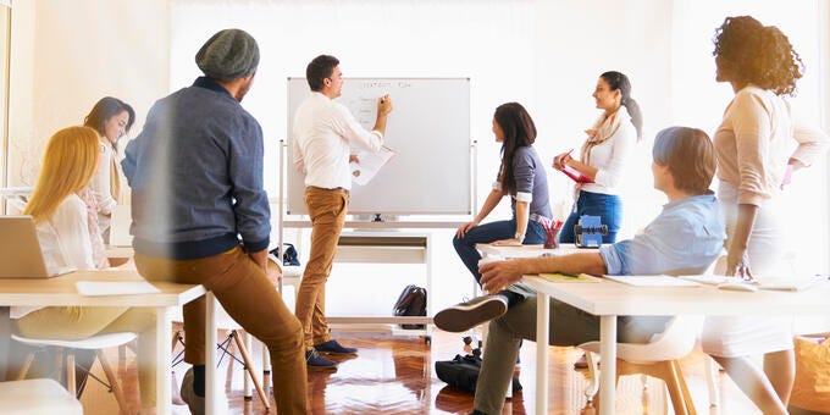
What is the depth value of the woman sitting on desk located at <513, 184>? A rough figure will do. Tell me briefly. Somewhere near 4.8 m.
Identify the one closer to the camera: the sneaker located at <470, 313> or the backpack on floor located at <464, 372>. Tell me briefly. It looks like the sneaker is nearer.
Depth reading at point <382, 249>? A rough figure will do. Tell me briefly. It's roughly 6.0 m from the lens.
Depth estimate for point <400, 275>, please. A rough figure will do. Tell me briefly. Point <400, 275> sits about 6.8 m away.
Estimate how far the sneaker located at <470, 313> lies from the woman sitting on desk located at <513, 184> in the physical scene. A rough figure will do. Tell me briefly. Just about 1.7 m.
From this vantage point, how far off is point <802, 20>? A rough figure will do. Tell me briefly. Looks like 3.3 m.
Work out how far the backpack on floor located at <464, 372> is from point <802, 20>. A rough figure will do. Tell me briefly. That's roughly 2.3 m.
Find the depth of point <253, 245>. A rough figure will do. Tell me briefly. Around 3.2 m.
